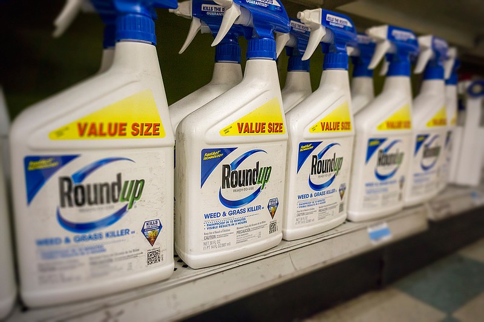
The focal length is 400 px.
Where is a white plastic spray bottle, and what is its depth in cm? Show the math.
Position in the image: (320, 133)
Opposite edges: (310, 235), (333, 12)
Span in pixels = sqrt((333 - 310)^2 + (235 - 12)^2) = 224 px
Physical span ≈ 24.2 cm
Distance from the camera = focal length * physical span / span in pixels = 400 * 24.2 / 224 = 43.2 cm
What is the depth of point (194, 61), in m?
0.465
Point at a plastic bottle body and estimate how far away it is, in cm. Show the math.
Position in the image: (95, 185)
Opposite edges: (70, 301), (126, 41)
Span in pixels = sqrt((126 - 70)^2 + (301 - 41)^2) = 266 px
Physical span ≈ 20.5 cm
Distance from the camera = focal length * physical span / span in pixels = 400 * 20.5 / 266 = 30.8 cm
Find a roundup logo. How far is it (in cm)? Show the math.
Position in the image: (97, 196)
Opposite edges: (57, 208), (144, 182)
Span in pixels = sqrt((144 - 57)^2 + (208 - 182)^2) = 91 px
Physical span ≈ 7.0 cm
Distance from the camera = focal length * physical span / span in pixels = 400 * 7.0 / 91 = 30.8 cm
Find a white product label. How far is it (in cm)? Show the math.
Position in the image: (95, 215)
Opposite edges: (28, 232), (164, 195)
Span in pixels = sqrt((164 - 28)^2 + (232 - 195)^2) = 141 px
Physical span ≈ 11.0 cm
Distance from the camera = focal length * physical span / span in pixels = 400 * 11.0 / 141 = 31.2 cm
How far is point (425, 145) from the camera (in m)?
0.558
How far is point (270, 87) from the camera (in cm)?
37.8
